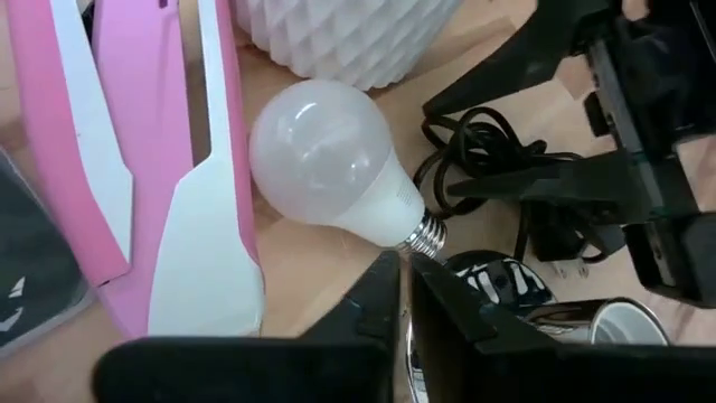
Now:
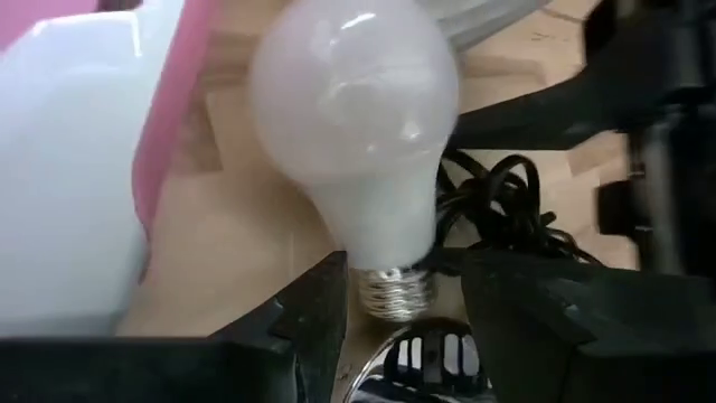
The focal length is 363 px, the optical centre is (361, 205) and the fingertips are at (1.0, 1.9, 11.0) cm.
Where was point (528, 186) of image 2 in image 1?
[501, 127]
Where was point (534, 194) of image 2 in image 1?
[509, 133]
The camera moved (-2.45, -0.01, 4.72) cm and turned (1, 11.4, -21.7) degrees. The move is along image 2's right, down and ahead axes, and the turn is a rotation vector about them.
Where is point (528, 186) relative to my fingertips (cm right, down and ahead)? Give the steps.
Same point in image 1: (501, 127)
Lens distortion: small
Without the rotation = (501, 127) rotated by (-1, -11.4, 21.7) degrees = (440, 179)
Disparity in x = 440 - 528 = -88 px
Pixels from centre = 440 - 361 = 79 px
Depth = (focal length * move right - pixels from centre * move ahead) / disparity = (363 * (-2.45) - 79 * 4.72) / (-88) = (-889.35 - 372.88) / (-88) = -1262.23 / (-88) = 14.3 cm
Right of the camera = (x - centre x) * depth / focal length = (528 - 361) * 14.3 / 363 = 6.6 cm
Down from the camera = (y - centre y) * depth / focal length = (186 - 205) * 14.3 / 363 = -0.7 cm
Offset = (right, down, depth) - fingertips = (6.6, -0.7, 14.3) - (1.0, 1.9, 11.0) = (5.6, -2.6, 3.3) cm
Between the fingers? no
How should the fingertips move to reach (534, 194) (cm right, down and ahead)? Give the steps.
Same point in image 1: (509, 133)
Lens distortion: small
Without the rotation = (509, 133) rotated by (-1, -11.4, 21.7) degrees = (445, 187)
Disparity in x = 445 - 534 = -89 px
Pixels from centre = 445 - 361 = 84 px
Depth = (focal length * move right - pixels from centre * move ahead) / disparity = (363 * (-2.45) - 84 * 4.72) / (-89) = (-889.35 - 396.48) / (-89) = -1285.83 / (-89) = 14.4 cm
Right of the camera = (x - centre x) * depth / focal length = (534 - 361) * 14.4 / 363 = 6.9 cm
Down from the camera = (y - centre y) * depth / focal length = (194 - 205) * 14.4 / 363 = -0.4 cm
Offset = (right, down, depth) - fingertips = (6.9, -0.4, 14.4) - (1.0, 1.9, 11.0) = (5.9, -2.3, 3.4) cm
Between the fingers? no
